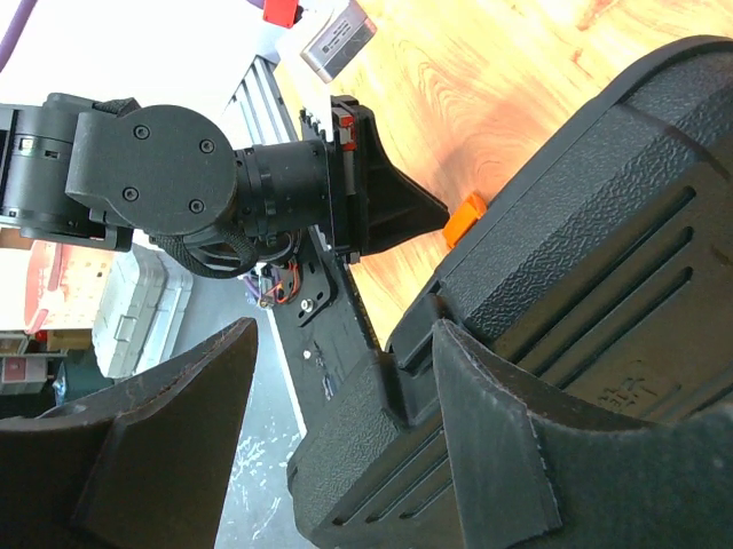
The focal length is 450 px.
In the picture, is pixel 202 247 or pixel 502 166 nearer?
pixel 202 247

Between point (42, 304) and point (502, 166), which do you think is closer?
point (502, 166)

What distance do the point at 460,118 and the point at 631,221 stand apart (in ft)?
0.880

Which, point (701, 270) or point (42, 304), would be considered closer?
point (701, 270)

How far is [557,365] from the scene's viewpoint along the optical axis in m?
0.147

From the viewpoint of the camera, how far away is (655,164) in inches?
4.69

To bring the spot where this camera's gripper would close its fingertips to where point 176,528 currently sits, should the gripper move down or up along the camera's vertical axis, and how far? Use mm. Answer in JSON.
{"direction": "down", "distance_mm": 31}

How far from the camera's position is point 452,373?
118 mm

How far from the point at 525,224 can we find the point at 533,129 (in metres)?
0.211

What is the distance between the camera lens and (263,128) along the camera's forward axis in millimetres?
601

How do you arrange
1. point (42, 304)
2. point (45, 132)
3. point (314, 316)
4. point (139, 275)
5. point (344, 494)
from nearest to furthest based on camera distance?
point (344, 494)
point (45, 132)
point (314, 316)
point (139, 275)
point (42, 304)

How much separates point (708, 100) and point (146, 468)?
155mm

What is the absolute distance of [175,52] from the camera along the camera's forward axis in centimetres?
59.6

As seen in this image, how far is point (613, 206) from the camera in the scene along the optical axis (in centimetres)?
12.3

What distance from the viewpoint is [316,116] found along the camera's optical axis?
0.275 metres

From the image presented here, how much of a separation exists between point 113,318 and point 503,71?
61.8 cm

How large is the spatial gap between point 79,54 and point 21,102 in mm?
106

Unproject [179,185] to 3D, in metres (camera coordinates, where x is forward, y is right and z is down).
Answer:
(0.191, -0.079, -0.037)

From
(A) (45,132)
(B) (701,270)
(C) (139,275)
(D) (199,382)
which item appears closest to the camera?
(D) (199,382)

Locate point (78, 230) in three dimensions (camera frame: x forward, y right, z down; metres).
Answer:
(0.249, -0.161, -0.023)

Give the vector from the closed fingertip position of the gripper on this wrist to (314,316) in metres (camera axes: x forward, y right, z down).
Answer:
(0.319, -0.045, 0.027)

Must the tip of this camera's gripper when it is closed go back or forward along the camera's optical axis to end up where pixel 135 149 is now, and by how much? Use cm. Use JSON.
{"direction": "forward", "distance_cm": 3.7}

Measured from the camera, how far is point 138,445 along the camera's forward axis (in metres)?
0.071

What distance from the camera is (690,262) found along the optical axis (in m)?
0.132

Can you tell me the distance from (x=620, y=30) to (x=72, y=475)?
1.156 ft

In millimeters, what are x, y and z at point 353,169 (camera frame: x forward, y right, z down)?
(274, -6, -63)

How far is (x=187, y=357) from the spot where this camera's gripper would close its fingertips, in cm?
5.6
